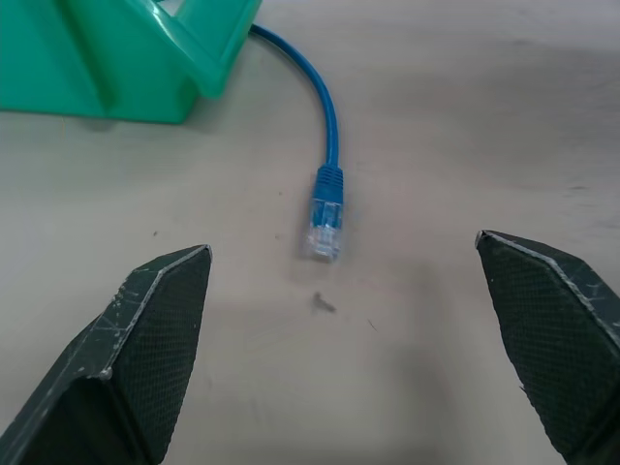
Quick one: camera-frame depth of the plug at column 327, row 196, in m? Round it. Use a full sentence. In this image, the depth of the plug at column 327, row 196 is roughly 0.14 m.
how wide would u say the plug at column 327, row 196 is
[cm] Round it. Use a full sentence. The real width of the plug at column 327, row 196 is roughly 1 cm.
